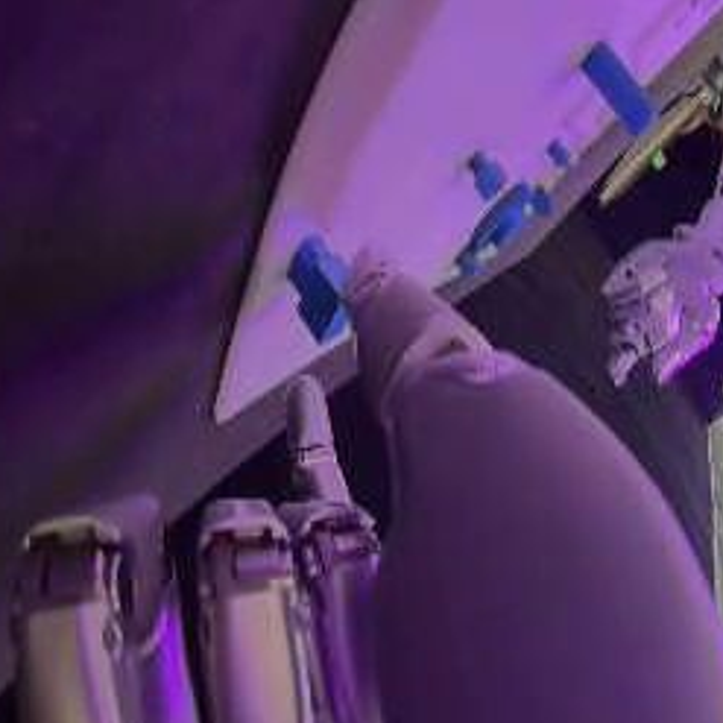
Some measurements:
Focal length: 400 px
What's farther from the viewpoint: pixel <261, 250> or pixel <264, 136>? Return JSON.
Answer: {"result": "pixel <261, 250>"}
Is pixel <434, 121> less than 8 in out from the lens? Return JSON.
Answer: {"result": true}
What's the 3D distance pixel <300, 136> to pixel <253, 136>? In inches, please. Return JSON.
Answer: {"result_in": 0.5}
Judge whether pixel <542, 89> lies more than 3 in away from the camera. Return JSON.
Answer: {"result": true}
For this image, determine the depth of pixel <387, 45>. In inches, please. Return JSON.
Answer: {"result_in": 3.6}
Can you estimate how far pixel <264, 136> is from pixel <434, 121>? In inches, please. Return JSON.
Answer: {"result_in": 2.6}
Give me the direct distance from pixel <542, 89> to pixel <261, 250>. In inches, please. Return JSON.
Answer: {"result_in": 5.5}
